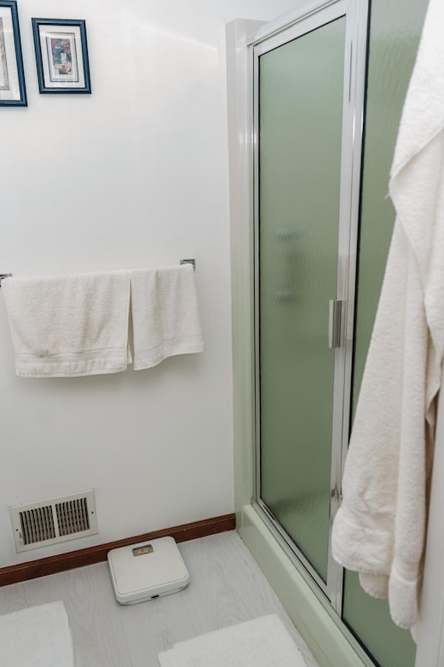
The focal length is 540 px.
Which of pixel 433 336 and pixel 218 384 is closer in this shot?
pixel 433 336

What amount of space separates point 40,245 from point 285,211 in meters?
0.77

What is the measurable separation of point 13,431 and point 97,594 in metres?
0.63

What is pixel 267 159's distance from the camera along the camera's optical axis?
164cm

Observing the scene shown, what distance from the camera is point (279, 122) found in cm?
154

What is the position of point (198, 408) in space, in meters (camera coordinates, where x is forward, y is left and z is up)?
(2.02, 0.09, -0.28)

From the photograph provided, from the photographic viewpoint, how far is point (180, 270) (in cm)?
177

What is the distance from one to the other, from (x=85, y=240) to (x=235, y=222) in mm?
511

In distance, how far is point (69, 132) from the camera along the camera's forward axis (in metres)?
1.62

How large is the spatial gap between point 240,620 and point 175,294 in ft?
3.47

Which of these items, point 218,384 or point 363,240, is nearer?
point 363,240

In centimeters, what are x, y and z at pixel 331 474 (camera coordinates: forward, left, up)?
(149, -30, -39)

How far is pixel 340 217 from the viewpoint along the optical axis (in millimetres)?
1286

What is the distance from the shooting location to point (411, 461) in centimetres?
83

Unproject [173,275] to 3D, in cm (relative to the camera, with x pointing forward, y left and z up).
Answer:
(177, 16, 19)

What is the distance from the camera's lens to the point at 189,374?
1.97 metres

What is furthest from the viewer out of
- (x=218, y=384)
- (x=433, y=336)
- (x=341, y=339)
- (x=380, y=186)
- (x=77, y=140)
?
(x=218, y=384)

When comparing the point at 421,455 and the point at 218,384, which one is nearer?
the point at 421,455

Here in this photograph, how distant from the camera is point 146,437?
197cm

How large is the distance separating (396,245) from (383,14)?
596 mm

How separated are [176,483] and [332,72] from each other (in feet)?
4.92

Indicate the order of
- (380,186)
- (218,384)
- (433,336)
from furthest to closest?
(218,384) → (380,186) → (433,336)

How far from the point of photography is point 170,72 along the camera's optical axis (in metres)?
1.67
